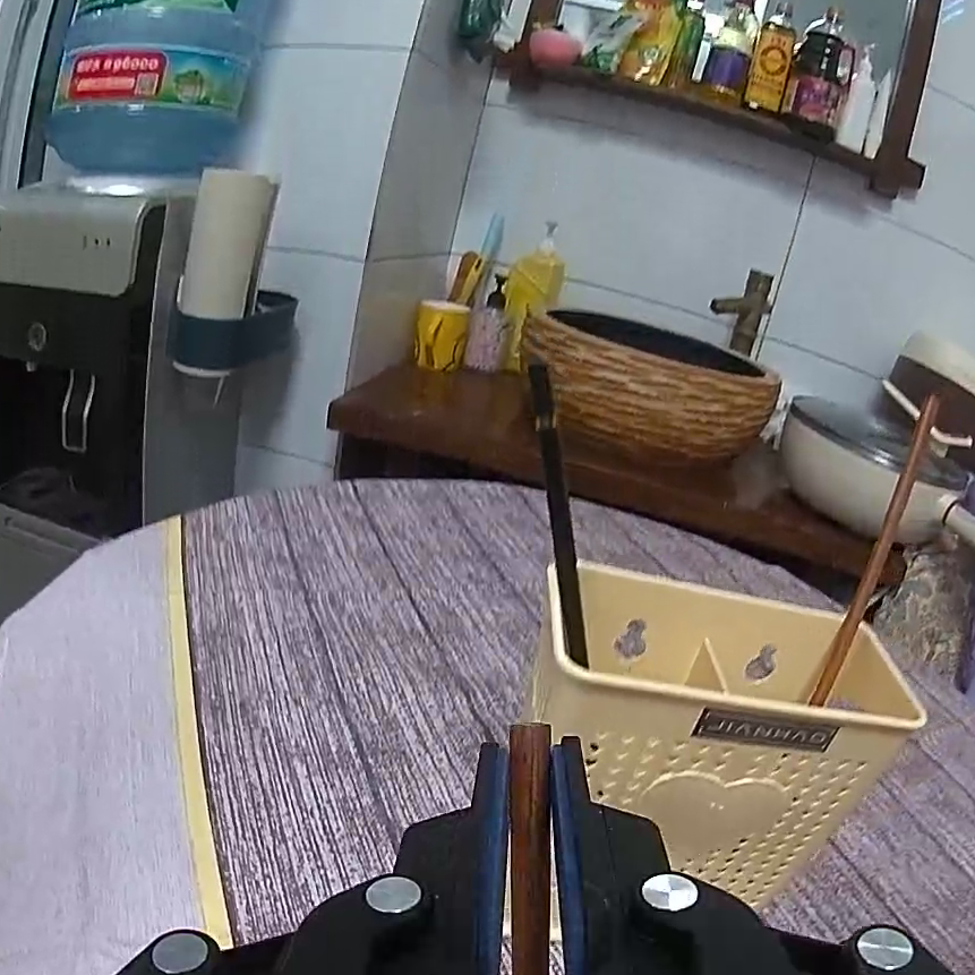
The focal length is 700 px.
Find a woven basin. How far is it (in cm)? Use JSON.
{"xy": [649, 391], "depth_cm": 81.6}
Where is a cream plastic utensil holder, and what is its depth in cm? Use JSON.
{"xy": [699, 733], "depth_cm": 21.5}
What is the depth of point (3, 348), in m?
0.635
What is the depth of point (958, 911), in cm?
32.8
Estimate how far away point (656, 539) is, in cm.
68.3
